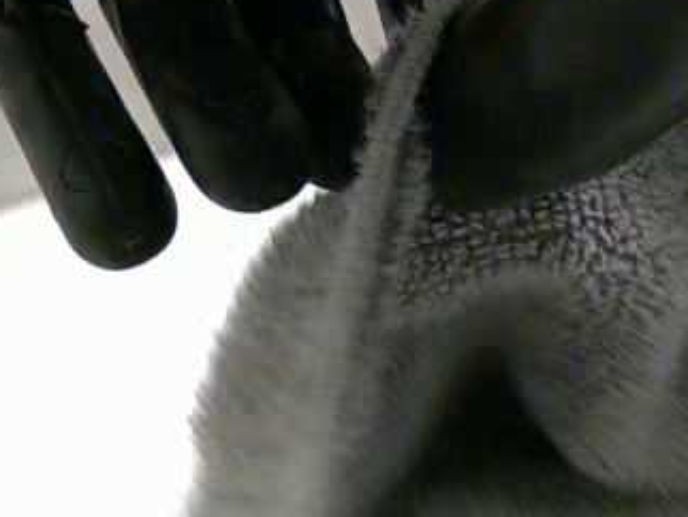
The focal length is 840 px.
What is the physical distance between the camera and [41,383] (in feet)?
1.357

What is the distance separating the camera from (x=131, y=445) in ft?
1.170

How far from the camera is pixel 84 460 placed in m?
0.355

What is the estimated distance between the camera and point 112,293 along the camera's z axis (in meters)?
0.484

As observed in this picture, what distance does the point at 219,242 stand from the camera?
516mm

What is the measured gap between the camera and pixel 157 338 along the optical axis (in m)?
0.430

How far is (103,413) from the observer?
0.381m
